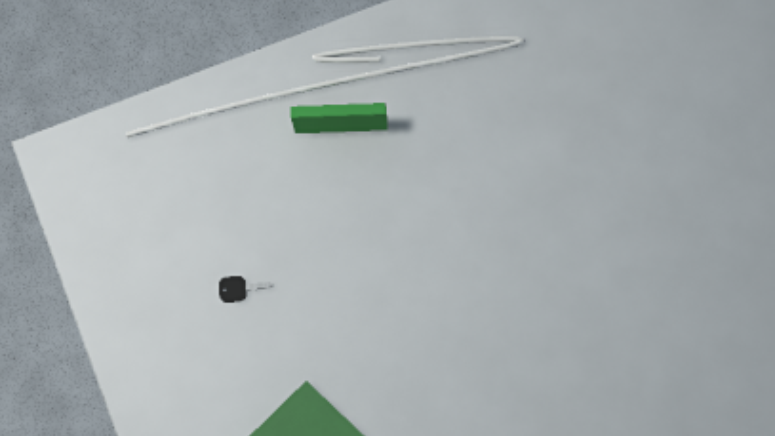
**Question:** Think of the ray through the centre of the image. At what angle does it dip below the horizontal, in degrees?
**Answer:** 67

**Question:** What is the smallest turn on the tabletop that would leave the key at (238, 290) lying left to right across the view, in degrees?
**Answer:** 5

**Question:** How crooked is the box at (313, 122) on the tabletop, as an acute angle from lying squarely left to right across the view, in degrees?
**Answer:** 1

